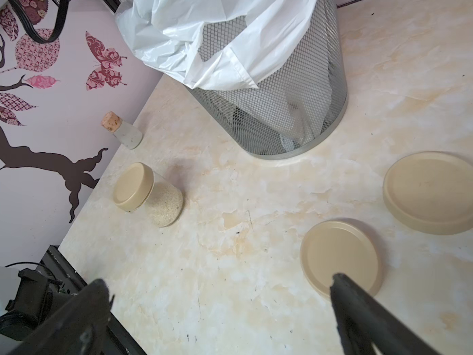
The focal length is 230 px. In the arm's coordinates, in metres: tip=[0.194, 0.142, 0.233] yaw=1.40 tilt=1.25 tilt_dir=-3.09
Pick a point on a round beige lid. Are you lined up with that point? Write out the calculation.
Round beige lid: at (338, 249)
Spot straight below the gripper: (338, 344)
Gap right in the image ≈ 0.029 m
Gap up in the image ≈ 0.081 m
Image right, in the arm's axes = (cos(yaw), sin(yaw)) = (cos(1.40), sin(1.40)) = (0.170, 0.985)
Image up, in the arm's axes = (-sin(yaw), cos(yaw)) = (-0.985, 0.170)
Move = gap right × image right + gap up × image up = 0.029 × (0.170, 0.985) + 0.081 × (-0.985, 0.170) = (-0.075, 0.042) m
New position = tip + move = (0.194, 0.142) + (-0.075, 0.042) = (0.119, 0.184) m
Length of the move = √((-0.075)² + 0.042²) = 0.086 m
Lined up (within 0.02 m)? 0.086 ≥ 0.02, so no
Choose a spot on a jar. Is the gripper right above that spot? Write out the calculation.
Jar: at (145, 193)
Spot straight below the gripper: (338, 344)
Gap right in the image ≈ -0.231 m
Gap up in the image ≈ 0.191 m
Image right, in the arm's axes = (cos(yaw), sin(yaw)) = (cos(1.40), sin(1.40)) = (0.170, 0.985)
Image up, in the arm's axes = (-sin(yaw), cos(yaw)) = (-0.985, 0.170)
Move = gap right × image right + gap up × image up = -0.231 × (0.170, 0.985) + 0.191 × (-0.985, 0.170) = (-0.227, -0.195) m
New position = tip + move = (0.194, 0.142) + (-0.227, -0.195) = (-0.033, -0.053) m
Length of the move = √((-0.227)² + (-0.195)²) = 0.299 m
Lined up (within 0.02 m)? 0.299 ≥ 0.02, so no
